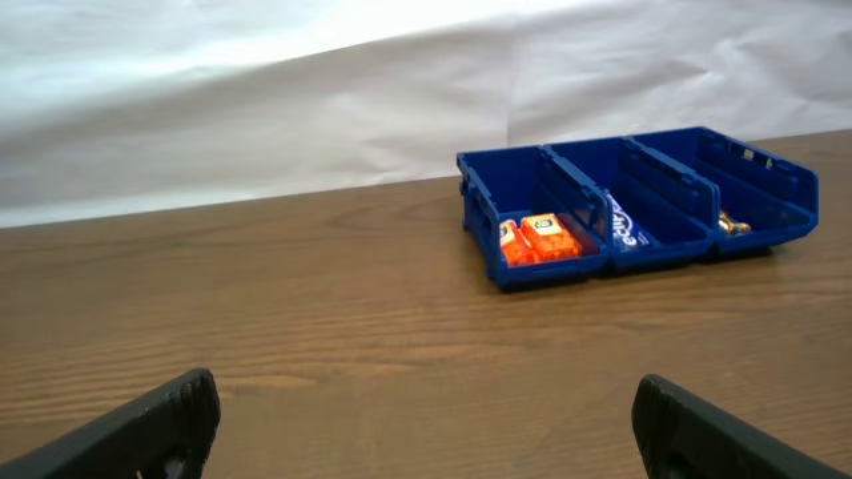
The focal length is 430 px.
Before grasping the orange box at (554,244), does the gripper need to go left? Return JSON. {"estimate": false}
right of the claw: the blue tray at (648,184)? Return JSON. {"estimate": true}
In gripper-forward terms, how far away is the blue tray at (648,184) from the tips? Use cm. Return JSON. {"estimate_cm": 37.8}
How far is it, along the gripper's heading, from the fingertips to the orange box at (554,244)? Use cm. Return JSON. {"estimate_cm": 29.2}
